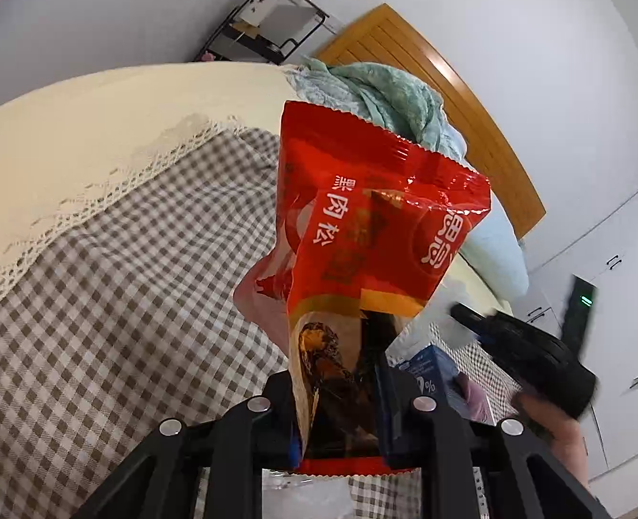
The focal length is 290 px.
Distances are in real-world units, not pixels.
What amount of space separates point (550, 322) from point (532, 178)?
1009mm

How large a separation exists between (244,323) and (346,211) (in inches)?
6.91

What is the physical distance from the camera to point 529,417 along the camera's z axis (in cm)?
16.6

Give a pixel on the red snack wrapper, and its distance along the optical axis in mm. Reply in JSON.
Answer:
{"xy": [368, 241], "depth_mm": 78}

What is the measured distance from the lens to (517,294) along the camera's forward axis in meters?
1.237

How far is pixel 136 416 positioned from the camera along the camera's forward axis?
0.130 metres

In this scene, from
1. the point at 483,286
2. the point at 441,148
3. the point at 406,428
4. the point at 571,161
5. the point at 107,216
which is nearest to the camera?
the point at 406,428

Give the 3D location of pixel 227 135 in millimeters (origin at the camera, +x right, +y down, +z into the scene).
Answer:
(-98, -131, 284)

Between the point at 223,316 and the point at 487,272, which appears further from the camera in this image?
the point at 487,272

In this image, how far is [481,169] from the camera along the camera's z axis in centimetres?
155.0

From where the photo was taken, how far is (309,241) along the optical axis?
7.8 cm

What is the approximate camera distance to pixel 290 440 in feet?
0.223

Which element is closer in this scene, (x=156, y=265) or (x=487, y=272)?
(x=156, y=265)

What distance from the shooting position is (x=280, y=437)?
7.0 centimetres

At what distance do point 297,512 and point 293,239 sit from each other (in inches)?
5.54

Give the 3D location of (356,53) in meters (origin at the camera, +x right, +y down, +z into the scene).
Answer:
(0.177, -1.101, 1.291)

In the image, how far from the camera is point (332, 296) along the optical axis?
8.2 centimetres

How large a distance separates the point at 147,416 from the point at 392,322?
0.152 meters
